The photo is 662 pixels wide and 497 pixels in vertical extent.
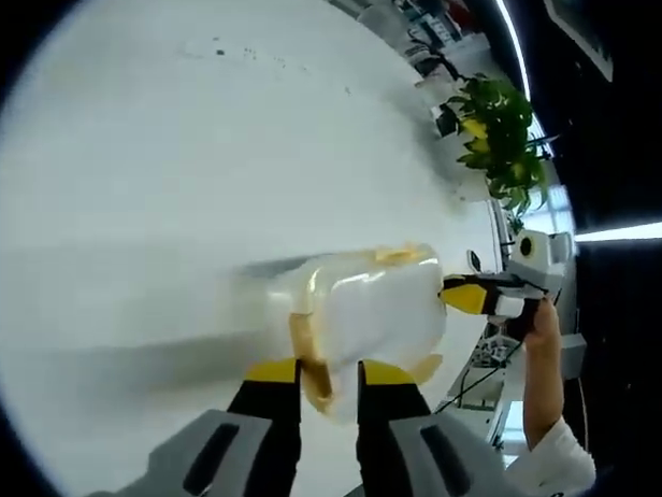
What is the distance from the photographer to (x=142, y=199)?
11.6 centimetres

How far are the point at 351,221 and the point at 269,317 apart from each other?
0.462 ft

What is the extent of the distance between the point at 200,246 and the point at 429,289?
0.194 m

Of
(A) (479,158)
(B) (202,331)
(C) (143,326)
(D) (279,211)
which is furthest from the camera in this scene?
(A) (479,158)

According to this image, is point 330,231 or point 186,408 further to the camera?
point 330,231

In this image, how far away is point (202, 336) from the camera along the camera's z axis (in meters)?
0.132

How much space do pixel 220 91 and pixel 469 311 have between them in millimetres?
329

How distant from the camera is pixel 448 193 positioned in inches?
21.30

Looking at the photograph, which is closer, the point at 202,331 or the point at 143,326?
the point at 143,326

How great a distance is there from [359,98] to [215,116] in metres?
0.267

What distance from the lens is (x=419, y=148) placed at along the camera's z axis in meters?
0.459

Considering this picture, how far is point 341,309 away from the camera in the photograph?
0.122m

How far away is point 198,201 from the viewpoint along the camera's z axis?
147mm

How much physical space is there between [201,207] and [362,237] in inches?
6.94

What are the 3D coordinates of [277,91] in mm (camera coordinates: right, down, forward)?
(-61, -182, 213)

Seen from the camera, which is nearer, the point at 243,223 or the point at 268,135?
the point at 243,223

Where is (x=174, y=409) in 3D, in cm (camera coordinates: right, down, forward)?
(-11.3, 11.4, 10.2)

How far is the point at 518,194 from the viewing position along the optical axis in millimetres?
421

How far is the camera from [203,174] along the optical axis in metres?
0.151

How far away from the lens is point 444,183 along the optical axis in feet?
1.740

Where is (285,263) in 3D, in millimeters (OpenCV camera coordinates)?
(-39, 12, 189)

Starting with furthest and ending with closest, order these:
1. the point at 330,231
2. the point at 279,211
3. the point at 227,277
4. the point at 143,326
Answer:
1. the point at 330,231
2. the point at 279,211
3. the point at 227,277
4. the point at 143,326

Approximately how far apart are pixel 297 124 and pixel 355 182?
0.100 meters
